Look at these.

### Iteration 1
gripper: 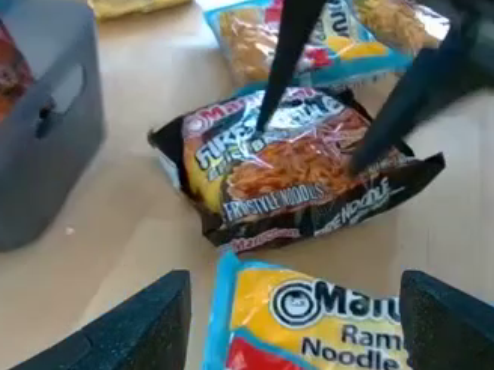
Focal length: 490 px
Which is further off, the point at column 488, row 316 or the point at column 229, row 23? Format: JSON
{"estimate": "point at column 229, row 23"}


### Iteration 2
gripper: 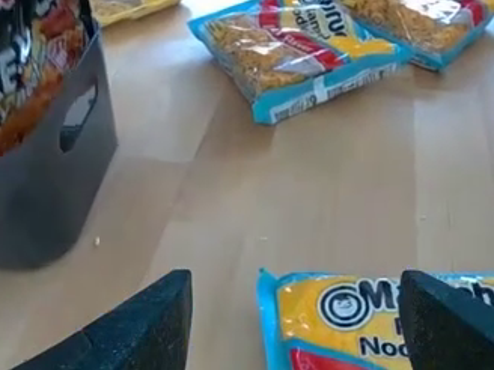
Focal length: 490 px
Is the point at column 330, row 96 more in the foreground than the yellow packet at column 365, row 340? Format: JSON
{"estimate": false}

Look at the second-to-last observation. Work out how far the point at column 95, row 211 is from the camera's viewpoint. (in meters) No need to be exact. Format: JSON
{"estimate_m": 0.29}

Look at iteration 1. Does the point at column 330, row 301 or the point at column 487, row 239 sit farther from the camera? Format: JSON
{"estimate": "point at column 487, row 239"}

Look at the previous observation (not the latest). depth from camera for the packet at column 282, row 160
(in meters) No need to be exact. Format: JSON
{"estimate_m": 0.26}

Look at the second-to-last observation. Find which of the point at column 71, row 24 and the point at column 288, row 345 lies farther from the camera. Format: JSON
{"estimate": "point at column 71, row 24"}

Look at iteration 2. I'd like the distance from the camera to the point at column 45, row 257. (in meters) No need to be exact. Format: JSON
{"estimate_m": 0.26}

